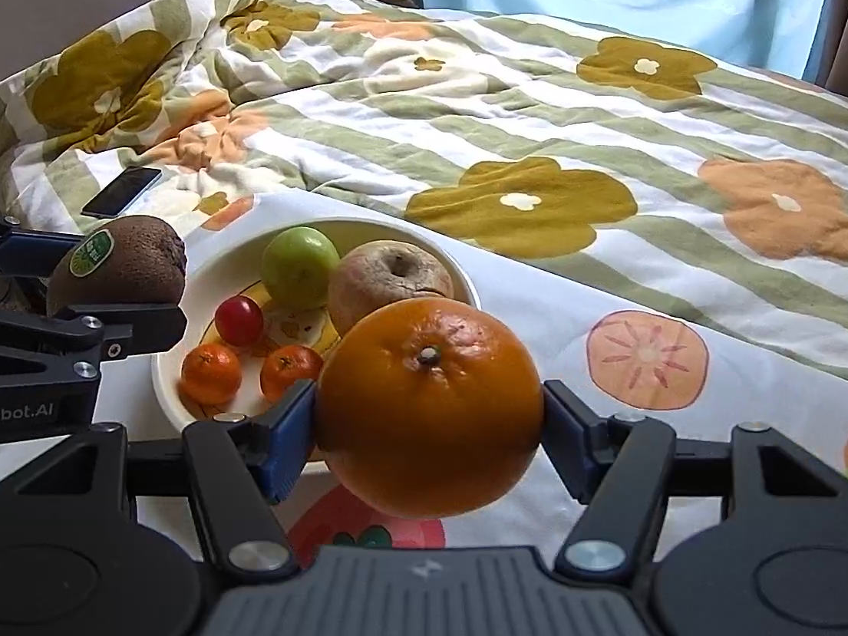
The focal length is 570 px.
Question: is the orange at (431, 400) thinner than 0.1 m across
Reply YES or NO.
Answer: YES

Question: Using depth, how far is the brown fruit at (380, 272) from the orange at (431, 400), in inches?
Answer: roughly 7.7 in

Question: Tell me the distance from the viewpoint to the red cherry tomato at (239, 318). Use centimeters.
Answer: roughly 34.2 cm

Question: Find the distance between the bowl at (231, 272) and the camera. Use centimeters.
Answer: roughly 38.2 cm

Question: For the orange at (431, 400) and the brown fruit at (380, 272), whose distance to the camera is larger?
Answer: the brown fruit

